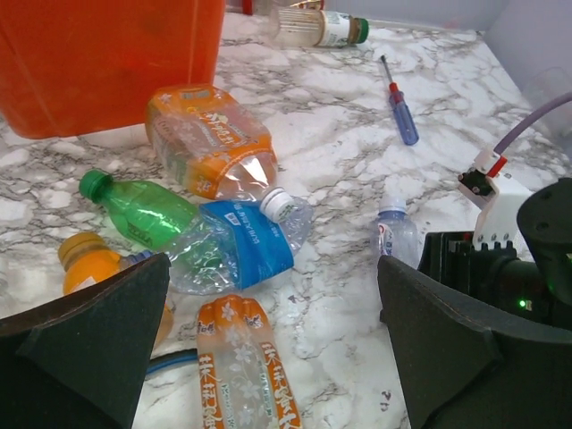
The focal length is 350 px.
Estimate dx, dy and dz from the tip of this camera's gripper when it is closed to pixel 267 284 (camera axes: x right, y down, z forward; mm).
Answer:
(-16, 52, 229)

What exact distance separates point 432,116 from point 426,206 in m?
0.193

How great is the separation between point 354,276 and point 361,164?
0.172m

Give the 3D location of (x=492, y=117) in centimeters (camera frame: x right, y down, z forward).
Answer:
(37.2, -18.6, 63.7)

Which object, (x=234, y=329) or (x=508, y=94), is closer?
(x=234, y=329)

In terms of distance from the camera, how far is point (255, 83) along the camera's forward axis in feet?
1.710

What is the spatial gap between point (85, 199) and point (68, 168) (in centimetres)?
4.5

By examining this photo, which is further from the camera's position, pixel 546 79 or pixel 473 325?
pixel 546 79

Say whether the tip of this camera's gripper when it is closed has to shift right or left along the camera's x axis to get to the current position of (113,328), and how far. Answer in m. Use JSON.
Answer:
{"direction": "left", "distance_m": 0.045}

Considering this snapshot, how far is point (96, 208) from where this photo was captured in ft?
1.211

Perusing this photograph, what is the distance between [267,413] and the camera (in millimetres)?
278

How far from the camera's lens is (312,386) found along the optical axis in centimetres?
34.0

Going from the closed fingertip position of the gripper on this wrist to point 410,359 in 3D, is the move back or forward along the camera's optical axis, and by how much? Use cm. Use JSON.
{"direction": "back", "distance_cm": 3.8}

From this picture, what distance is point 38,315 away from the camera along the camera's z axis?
0.084 meters

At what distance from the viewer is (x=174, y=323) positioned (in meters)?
0.336

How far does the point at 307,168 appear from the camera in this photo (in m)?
0.469

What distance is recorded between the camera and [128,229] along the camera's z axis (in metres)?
0.327

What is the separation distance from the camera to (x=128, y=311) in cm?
11.1

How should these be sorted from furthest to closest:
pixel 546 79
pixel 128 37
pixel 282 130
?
pixel 546 79, pixel 282 130, pixel 128 37

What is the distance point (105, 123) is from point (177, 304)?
23.2 cm

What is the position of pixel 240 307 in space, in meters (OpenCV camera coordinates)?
(-0.042, 0.077, 0.304)

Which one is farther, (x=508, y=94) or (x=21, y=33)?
(x=508, y=94)

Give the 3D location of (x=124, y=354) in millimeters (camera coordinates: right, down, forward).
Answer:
(-52, 43, 109)

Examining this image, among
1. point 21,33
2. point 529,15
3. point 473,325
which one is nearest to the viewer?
point 473,325

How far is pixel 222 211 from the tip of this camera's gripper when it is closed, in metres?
0.186

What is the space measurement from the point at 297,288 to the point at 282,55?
388mm

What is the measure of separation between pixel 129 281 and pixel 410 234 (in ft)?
1.155
